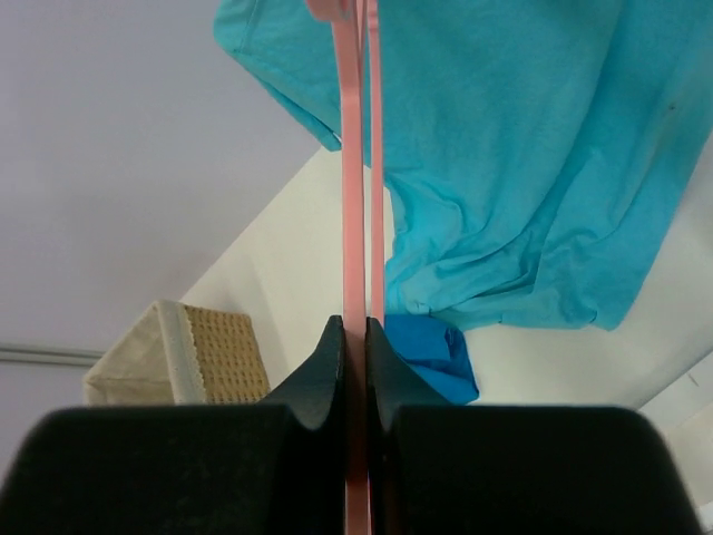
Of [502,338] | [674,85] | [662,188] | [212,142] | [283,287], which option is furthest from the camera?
[283,287]

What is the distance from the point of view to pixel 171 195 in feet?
2.485

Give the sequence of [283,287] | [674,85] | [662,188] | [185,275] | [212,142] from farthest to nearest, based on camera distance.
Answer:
[185,275] → [283,287] → [212,142] → [662,188] → [674,85]

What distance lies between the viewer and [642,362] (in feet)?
1.414

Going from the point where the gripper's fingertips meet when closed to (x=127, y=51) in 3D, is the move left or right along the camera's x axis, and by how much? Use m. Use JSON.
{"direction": "left", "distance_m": 0.301}

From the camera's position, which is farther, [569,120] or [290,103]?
[290,103]

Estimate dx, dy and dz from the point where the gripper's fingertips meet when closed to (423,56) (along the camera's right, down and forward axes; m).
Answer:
(0.056, -0.206, 0.225)

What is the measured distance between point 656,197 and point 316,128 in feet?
1.164

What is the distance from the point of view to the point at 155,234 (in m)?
0.809

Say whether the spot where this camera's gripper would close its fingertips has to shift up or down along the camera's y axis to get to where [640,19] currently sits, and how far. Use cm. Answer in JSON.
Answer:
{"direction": "up", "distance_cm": 19.8}

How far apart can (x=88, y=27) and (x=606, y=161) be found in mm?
611

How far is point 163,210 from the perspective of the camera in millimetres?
774

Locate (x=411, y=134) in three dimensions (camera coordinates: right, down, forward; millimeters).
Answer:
(55, -149, 470)

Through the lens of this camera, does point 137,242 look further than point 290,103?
Yes

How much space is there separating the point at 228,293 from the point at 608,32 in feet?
2.447

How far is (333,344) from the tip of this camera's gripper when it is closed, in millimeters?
30

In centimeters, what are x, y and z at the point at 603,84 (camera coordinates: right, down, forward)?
(20.3, -15.8, 36.2)

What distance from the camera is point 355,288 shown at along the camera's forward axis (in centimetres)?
13.1

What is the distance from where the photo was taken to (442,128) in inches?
17.79

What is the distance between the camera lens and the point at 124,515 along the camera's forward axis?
3.0 cm

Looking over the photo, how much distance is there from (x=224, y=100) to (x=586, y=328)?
59.0cm

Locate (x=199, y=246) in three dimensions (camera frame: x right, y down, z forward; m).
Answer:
(-0.327, -0.052, 0.884)

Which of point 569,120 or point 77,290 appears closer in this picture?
point 569,120

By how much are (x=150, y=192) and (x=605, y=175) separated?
2.213ft

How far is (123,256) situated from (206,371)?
0.328m

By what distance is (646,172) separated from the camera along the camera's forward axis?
40.7cm

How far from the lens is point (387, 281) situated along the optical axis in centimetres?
62.7
